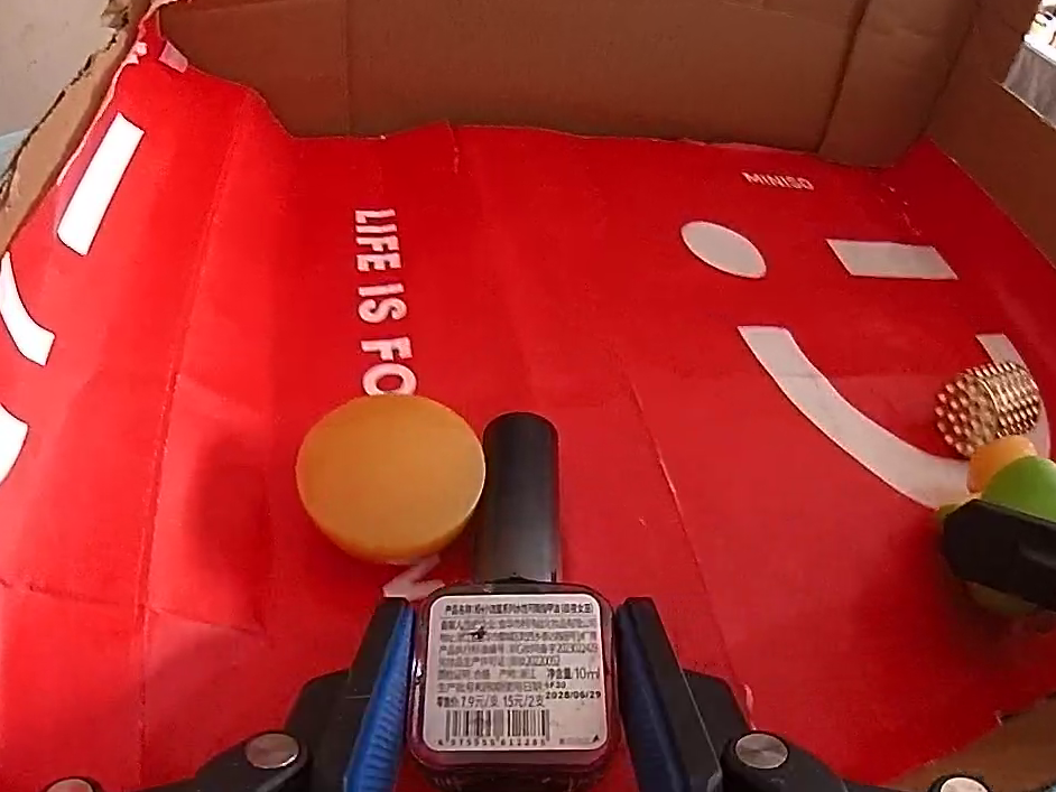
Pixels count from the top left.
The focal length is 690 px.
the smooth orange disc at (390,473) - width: 3.8 cm.
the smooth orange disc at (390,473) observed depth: 13.4 cm.
